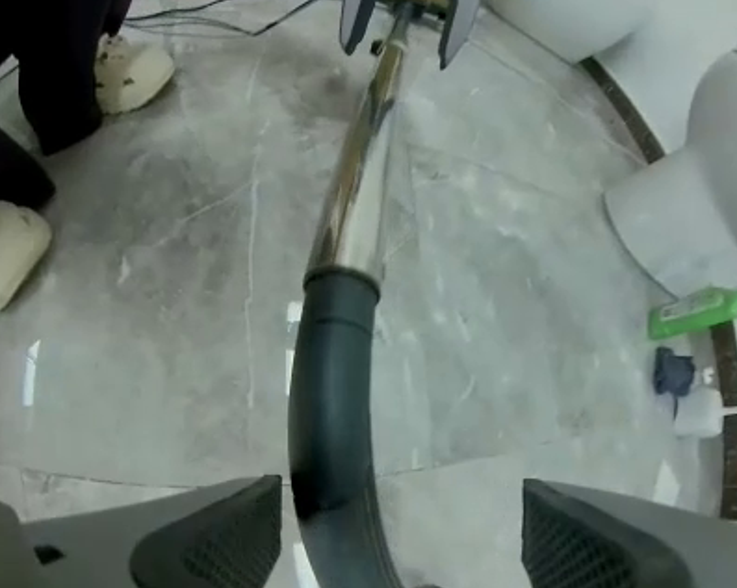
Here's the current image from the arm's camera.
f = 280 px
Given the point at [643, 297] and the point at [472, 230], return the one closer to the camera. -> point at [472, 230]
Taking depth into account, what's the distance between the point at [504, 353] and the point at [535, 344]? Give it in centimetres. -> 5.7
Depth estimate for the point at [507, 253], please. Give it in centimetres. -> 35.4
how far away is the point at [535, 344] from the camera in this shot
Give it in centimetres. -> 31.3
Let me know the depth of the point at [208, 125]. Give it in centimetres. -> 31.4
quick q: the point at [570, 255] farther from cam than the point at [504, 353]? -> Yes.
